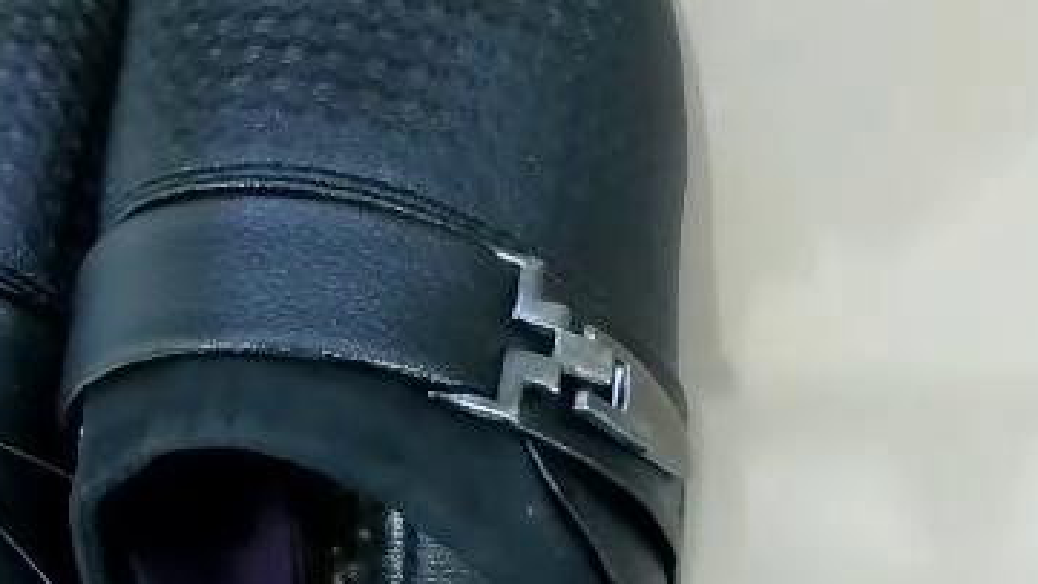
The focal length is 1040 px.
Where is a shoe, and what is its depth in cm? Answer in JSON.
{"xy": [372, 389], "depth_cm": 10.7}
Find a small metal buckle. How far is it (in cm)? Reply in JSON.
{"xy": [619, 395], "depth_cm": 12.6}
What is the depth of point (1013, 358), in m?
0.185
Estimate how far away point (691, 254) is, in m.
0.194
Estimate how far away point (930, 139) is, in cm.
18.2
